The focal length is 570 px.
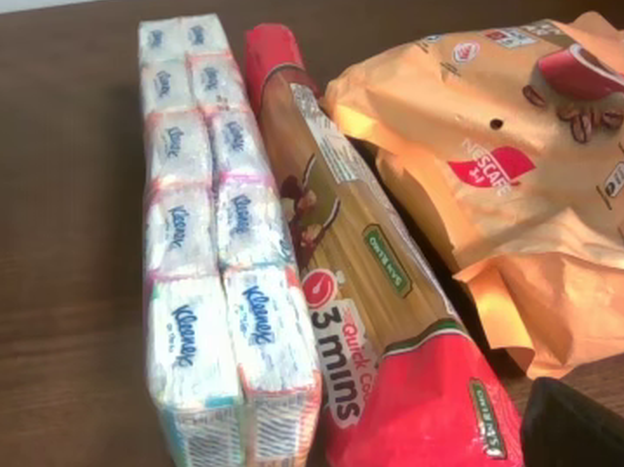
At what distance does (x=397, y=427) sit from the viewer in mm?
195

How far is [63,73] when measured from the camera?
1.435 feet

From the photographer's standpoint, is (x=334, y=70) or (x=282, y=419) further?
(x=334, y=70)

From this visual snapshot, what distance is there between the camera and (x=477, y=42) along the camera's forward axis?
295 mm

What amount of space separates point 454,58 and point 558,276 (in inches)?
5.13

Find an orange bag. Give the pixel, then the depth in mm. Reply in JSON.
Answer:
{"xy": [570, 188], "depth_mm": 258}

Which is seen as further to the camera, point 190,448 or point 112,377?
point 112,377

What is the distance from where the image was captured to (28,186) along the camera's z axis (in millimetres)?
338

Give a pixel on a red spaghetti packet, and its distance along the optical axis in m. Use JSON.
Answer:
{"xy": [369, 344], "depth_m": 0.228}

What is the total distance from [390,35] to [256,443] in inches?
15.64

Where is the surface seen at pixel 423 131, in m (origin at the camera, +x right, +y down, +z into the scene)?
(0.057, -0.054, 0.304)

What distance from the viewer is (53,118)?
1.281 feet

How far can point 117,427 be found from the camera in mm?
235

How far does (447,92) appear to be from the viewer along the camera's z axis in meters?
0.293

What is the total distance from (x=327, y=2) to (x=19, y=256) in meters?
0.386

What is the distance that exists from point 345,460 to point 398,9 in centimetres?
44.4

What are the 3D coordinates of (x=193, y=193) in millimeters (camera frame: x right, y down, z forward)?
(-51, -17, 238)

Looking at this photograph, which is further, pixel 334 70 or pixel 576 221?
pixel 334 70

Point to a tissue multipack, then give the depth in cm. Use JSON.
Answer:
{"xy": [212, 273], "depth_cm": 20.9}

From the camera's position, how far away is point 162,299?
0.200m
